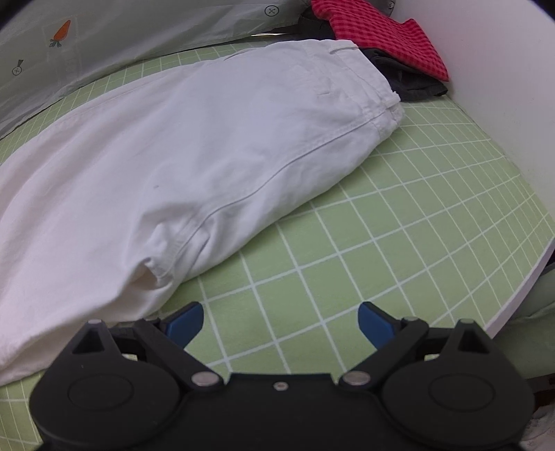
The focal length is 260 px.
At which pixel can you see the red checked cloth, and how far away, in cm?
(381, 31), 31.8 cm

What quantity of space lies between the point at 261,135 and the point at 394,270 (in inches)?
7.00

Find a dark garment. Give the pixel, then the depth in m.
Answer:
(412, 83), 0.363 m

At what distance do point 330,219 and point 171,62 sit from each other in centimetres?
44.2

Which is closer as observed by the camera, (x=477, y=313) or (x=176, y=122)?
(x=477, y=313)

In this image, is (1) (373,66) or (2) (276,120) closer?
(2) (276,120)

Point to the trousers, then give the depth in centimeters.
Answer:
[207,138], 24.2 centimeters

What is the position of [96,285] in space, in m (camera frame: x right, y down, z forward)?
(-0.157, 0.037, 0.174)

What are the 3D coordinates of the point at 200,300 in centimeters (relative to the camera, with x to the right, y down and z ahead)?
(-6.4, 4.6, 19.0)

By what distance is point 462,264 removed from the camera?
22.4 centimetres

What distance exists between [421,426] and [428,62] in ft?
1.73

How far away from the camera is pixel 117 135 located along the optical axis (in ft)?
0.81

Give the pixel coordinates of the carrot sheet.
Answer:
[138,31]

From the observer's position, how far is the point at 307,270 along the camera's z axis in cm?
20.9

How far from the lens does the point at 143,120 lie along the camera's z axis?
10.13 inches

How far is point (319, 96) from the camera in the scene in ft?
0.82

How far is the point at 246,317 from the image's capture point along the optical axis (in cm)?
18.8

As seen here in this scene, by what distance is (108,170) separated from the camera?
0.718 feet

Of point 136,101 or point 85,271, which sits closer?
point 85,271

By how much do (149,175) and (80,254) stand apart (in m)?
0.10

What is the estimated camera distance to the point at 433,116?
35.6 cm
